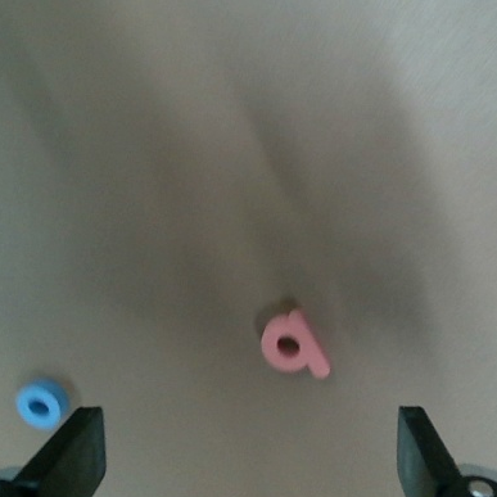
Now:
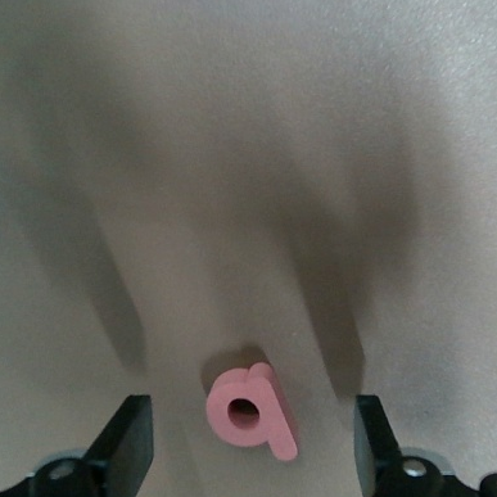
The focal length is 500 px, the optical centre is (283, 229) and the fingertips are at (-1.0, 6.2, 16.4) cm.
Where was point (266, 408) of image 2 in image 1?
[304, 341]
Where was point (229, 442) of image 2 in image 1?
[279, 369]
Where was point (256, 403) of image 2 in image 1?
[296, 339]
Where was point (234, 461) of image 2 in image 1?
[285, 385]
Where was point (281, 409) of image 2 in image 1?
[315, 341]
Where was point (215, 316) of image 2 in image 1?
[260, 280]
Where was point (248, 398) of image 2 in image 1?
[290, 336]
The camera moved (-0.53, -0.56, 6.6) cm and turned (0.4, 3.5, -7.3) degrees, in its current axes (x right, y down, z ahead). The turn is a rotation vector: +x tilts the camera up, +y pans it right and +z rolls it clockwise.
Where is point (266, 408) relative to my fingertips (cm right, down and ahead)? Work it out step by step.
Same point in image 1: (304, 341)
Lens distortion: small
Without the rotation = (304, 341) rotated by (-0.4, -3.5, 7.3) degrees = (259, 345)
Shift in y = 345 - 408 = -63 px
Pixels from centre = 345 - 229 = 116 px
Depth = (focal length * move down - pixels from centre * move ahead) / shift = (500 * (-0.56) - 116 * 6.6) / (-63) = (-280 - 765.6) / (-63) = -1045.6 / (-63) = 16.6 cm
Right of the camera = (x - centre x) * depth / focal length = (266 - 283) * 16.6 / 500 = -0.6 cm
Down from the camera = (y - centre y) * depth / focal length = (408 - 229) * 16.6 / 500 = 5.9 cm
From the fingertips = (right, down, depth) - fingertips = (-0.6, 5.9, 16.6) - (-1.0, 6.2, 16.4) = (0.4, -0.3, 0.2) cm
Between the fingers? yes
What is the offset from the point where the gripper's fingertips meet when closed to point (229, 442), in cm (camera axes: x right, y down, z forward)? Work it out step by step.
Same point in image 1: (279, 369)
Lens distortion: small
Without the rotation = (279, 369) rotated by (-0.4, -3.5, 7.3) degrees = (230, 370)
Shift in y = 370 - 442 = -72 px
Pixels from centre = 370 - 229 = 141 px
Depth = (focal length * move down - pixels from centre * move ahead) / shift = (500 * (-0.56) - 141 * 6.6) / (-72) = (-280 - 930.6) / (-72) = -1210.6 / (-72) = 16.8 cm
Right of the camera = (x - centre x) * depth / focal length = (229 - 283) * 16.8 / 500 = -1.8 cm
Down from the camera = (y - centre y) * depth / focal length = (442 - 229) * 16.8 / 500 = 7.2 cm
From the fingertips = (right, down, depth) - fingertips = (-1.8, 7.2, 16.8) - (-1.0, 6.2, 16.4) = (-0.8, 1.0, 0.4) cm
Between the fingers? maybe
